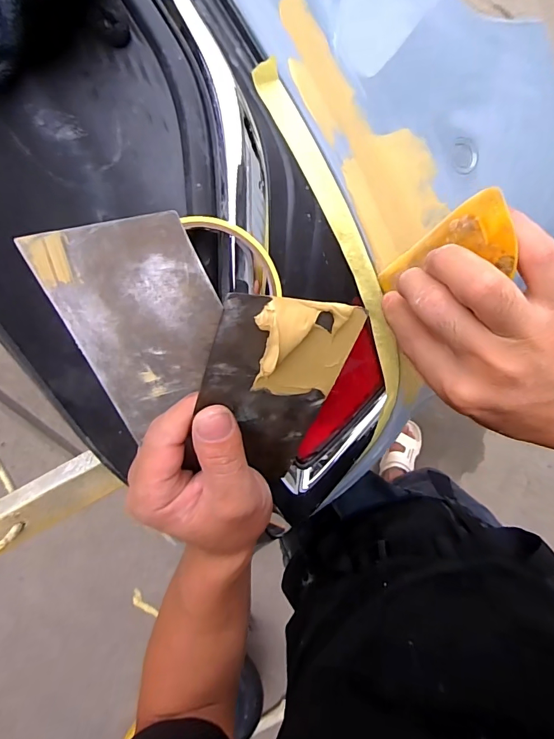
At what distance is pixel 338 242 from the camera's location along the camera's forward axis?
264 mm

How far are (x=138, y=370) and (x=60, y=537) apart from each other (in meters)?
1.218

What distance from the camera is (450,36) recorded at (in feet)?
0.954

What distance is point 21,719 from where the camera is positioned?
127.0cm

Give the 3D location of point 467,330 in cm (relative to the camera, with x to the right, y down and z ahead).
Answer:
(8.8, -1.8, 19.2)

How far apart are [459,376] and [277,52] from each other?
207 millimetres

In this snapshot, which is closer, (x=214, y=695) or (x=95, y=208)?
(x=95, y=208)

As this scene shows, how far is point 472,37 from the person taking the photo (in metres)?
0.296

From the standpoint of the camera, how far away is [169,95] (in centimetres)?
22.5

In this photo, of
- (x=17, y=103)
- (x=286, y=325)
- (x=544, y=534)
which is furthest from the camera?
(x=544, y=534)

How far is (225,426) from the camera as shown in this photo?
19.4cm

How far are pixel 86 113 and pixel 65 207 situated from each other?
0.050 metres

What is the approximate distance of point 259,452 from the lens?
0.239 metres

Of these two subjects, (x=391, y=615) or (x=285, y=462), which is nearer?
(x=285, y=462)

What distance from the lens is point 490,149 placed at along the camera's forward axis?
1.036 feet

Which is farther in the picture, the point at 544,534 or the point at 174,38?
the point at 544,534

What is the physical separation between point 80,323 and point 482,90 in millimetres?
326

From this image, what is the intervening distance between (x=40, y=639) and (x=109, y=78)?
155.9cm

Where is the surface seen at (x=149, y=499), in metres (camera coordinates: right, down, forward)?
(-0.062, 0.063, 0.203)

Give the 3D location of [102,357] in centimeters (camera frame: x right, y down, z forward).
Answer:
(-8.5, -0.6, 20.4)

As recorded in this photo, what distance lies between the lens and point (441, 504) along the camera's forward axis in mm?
487

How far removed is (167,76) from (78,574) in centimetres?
138.7

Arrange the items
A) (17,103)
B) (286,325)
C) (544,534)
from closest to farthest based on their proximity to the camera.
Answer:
(286,325) < (17,103) < (544,534)
